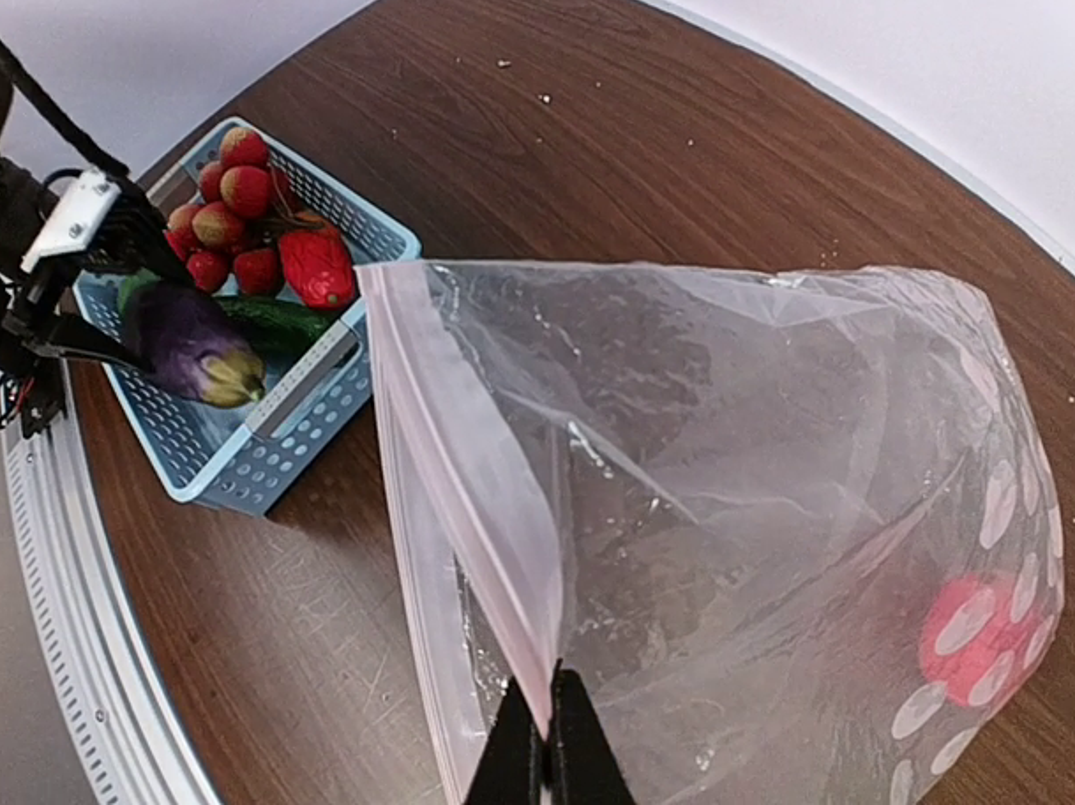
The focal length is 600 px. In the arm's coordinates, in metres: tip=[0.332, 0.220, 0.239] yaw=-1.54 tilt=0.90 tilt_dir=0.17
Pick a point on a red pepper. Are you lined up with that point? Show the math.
Red pepper: at (316, 258)
Going straight down, the gripper lands at: (626, 670)
Offset right in the image ≈ -0.195 m
Offset up in the image ≈ 0.263 m
Image right, in the arm's axes = (cos(yaw), sin(yaw)) = (cos(-1.54), sin(-1.54)) = (0.031, -1.000)
Image up, in the arm's axes = (-sin(yaw), cos(yaw)) = (1.000, 0.031)
Move = offset right · image right + offset up · image up = -0.195 · (0.031, -1.000) + 0.263 · (1.000, 0.031) = (0.257, 0.203) m
New position = tip + move = (0.332, 0.220) + (0.257, 0.203) = (0.589, 0.423) m
Length of the move = √(0.257² + 0.203²) = 0.328 m
Lined up (within 0.02 m)? 0.328 ≥ 0.02, so no
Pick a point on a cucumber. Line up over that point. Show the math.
Cucumber: at (281, 329)
Going straight down, the gripper lands at: (626, 670)
Offset right in the image ≈ -0.219 m
Offset up in the image ≈ 0.214 m
Image right, in the arm's axes = (cos(yaw), sin(yaw)) = (cos(-1.54), sin(-1.54)) = (0.031, -1.000)
Image up, in the arm's axes = (-sin(yaw), cos(yaw)) = (1.000, 0.031)
Move = offset right · image right + offset up · image up = -0.219 · (0.031, -1.000) + 0.214 · (1.000, 0.031) = (0.207, 0.226) m
New position = tip + move = (0.332, 0.220) + (0.207, 0.226) = (0.539, 0.446) m
Length of the move = √(0.207² + 0.226²) = 0.306 m
Lined up before moving (within 0.02 m)? 0.306 ≥ 0.02, so no
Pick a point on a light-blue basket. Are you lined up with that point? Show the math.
Light-blue basket: at (219, 459)
Going straight down, the gripper lands at: (626, 670)
Offset right in the image ≈ -0.208 m
Offset up in the image ≈ 0.102 m
Image right, in the arm's axes = (cos(yaw), sin(yaw)) = (cos(-1.54), sin(-1.54)) = (0.031, -1.000)
Image up, in the arm's axes = (-sin(yaw), cos(yaw)) = (1.000, 0.031)
Move = offset right · image right + offset up · image up = -0.208 · (0.031, -1.000) + 0.102 · (1.000, 0.031) = (0.096, 0.211) m
New position = tip + move = (0.332, 0.220) + (0.096, 0.211) = (0.428, 0.431) m
Length of the move = √(0.096² + 0.211²) = 0.232 m
Lined up (within 0.02 m)? 0.232 ≥ 0.02, so no
